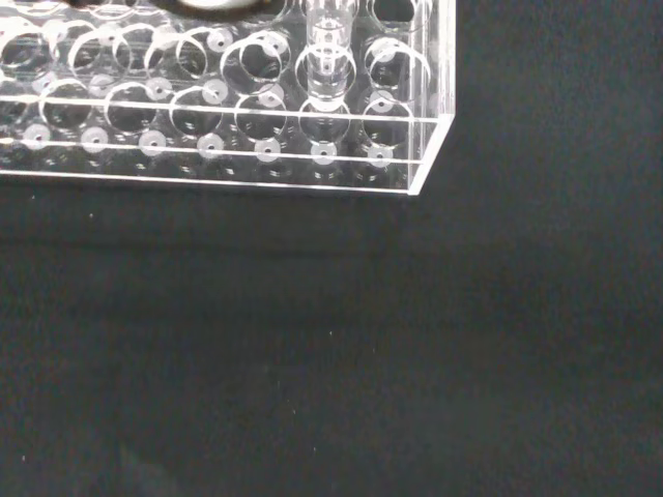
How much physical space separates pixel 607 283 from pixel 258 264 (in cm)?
14.5

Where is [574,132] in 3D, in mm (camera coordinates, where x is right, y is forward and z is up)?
(106, 281, 52)

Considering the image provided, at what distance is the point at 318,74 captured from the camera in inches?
9.43

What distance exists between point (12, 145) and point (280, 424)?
15.9cm

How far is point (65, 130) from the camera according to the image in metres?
0.264

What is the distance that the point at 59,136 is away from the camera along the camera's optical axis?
0.867ft

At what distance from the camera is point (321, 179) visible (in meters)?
0.270

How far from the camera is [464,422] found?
249 mm

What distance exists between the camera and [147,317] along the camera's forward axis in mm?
254

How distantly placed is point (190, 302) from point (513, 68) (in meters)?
0.176

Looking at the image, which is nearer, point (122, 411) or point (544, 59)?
point (122, 411)

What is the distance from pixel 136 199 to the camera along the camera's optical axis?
26.6 centimetres

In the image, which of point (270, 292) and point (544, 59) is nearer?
point (270, 292)

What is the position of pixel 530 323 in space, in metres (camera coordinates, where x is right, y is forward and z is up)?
(0.080, 0.260, -0.030)

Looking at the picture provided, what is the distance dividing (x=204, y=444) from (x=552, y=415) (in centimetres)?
13.6

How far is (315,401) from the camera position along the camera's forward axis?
24.9cm

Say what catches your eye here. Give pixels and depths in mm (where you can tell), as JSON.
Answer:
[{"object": "test tube", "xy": [328, 42], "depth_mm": 224}, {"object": "rack", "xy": [229, 113]}]

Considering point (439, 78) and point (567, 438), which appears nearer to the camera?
point (439, 78)
